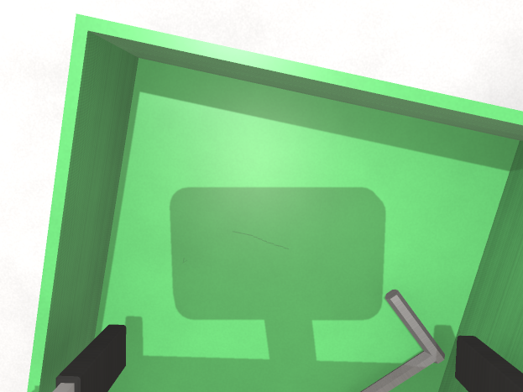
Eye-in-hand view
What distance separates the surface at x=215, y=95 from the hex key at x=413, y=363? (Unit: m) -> 0.120 m
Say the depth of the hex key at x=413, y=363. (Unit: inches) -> 6.2 in
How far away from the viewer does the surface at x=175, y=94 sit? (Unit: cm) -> 14.4 cm
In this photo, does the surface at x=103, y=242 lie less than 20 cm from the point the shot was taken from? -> yes
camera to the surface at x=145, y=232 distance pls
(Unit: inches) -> 6.0 in
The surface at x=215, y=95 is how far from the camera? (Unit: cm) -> 14.4 cm
